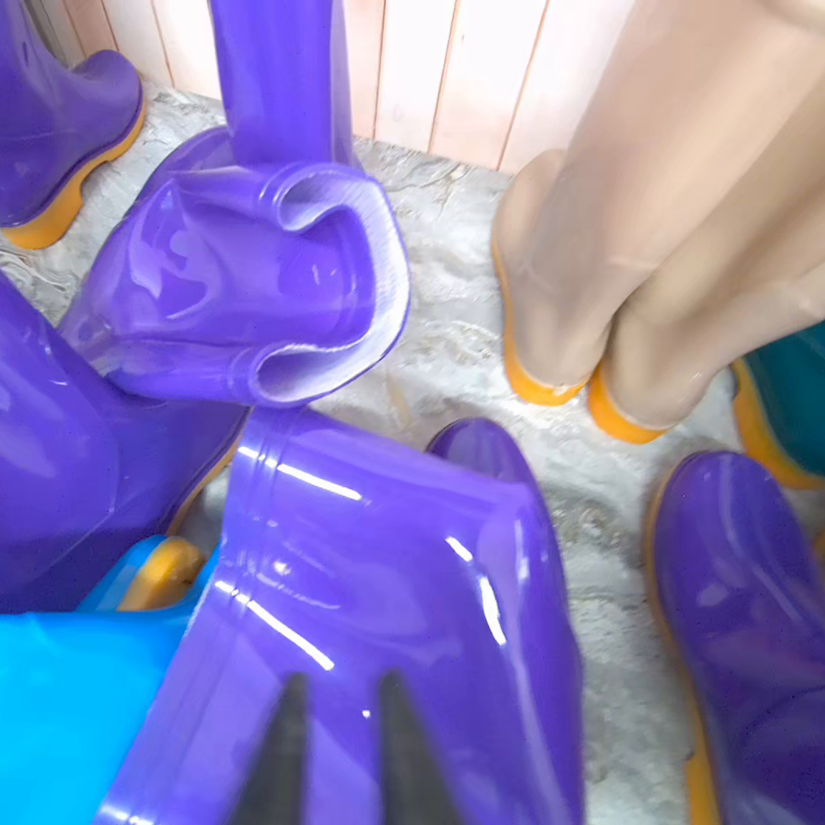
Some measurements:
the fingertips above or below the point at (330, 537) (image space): below
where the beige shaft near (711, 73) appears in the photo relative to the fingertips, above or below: above
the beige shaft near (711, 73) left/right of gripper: right
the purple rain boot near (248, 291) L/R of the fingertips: left
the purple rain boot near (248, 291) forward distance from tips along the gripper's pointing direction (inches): 7
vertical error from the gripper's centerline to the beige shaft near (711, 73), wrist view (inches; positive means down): -5
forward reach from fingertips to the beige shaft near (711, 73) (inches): 6
